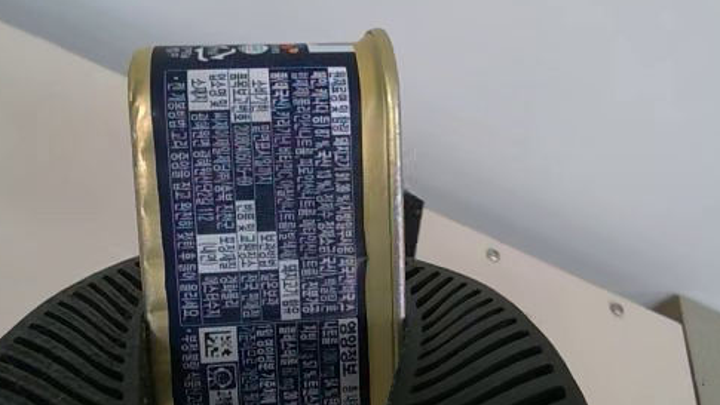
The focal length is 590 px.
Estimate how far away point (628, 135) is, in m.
0.482
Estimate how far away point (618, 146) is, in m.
0.492
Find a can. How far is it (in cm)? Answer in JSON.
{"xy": [267, 144], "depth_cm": 9.8}
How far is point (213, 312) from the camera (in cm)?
10.0
